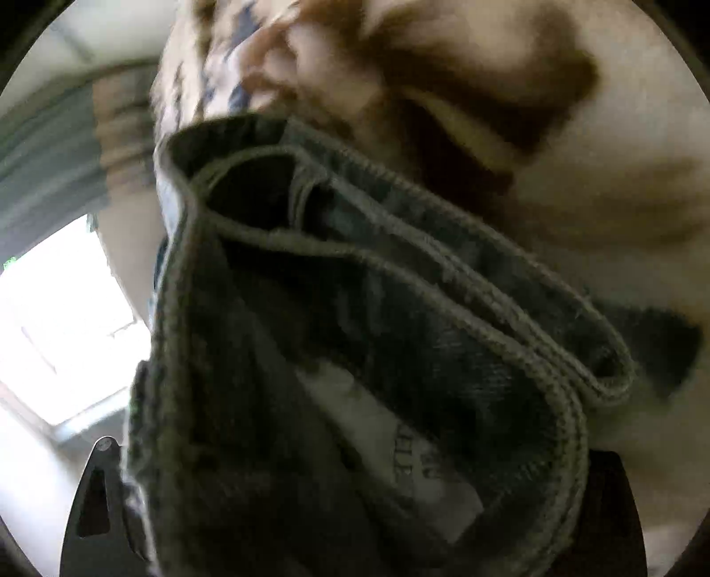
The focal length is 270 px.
d(the surface at x=141, y=201, the surface at x=153, y=231): 21cm
the surface at x=153, y=231 observed depth: 121cm
depth reading for the surface at x=141, y=201: 104cm
